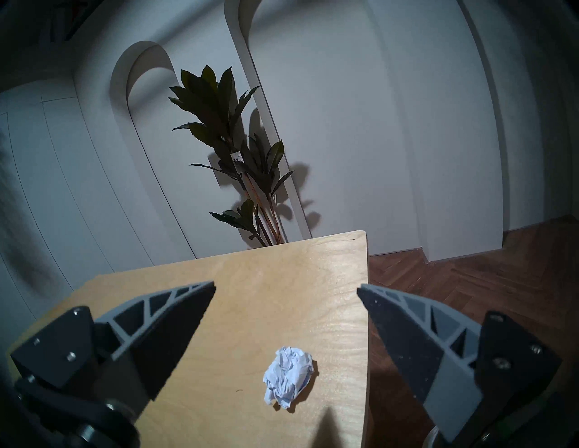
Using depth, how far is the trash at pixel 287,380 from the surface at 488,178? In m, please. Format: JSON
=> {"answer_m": 1.50}
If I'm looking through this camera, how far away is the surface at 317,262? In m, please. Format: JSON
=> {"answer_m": 0.39}
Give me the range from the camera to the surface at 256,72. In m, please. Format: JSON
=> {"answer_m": 1.40}
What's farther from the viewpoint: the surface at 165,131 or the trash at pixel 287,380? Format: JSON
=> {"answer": "surface at 165,131"}
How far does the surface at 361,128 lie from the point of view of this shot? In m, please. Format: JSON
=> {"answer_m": 1.35}
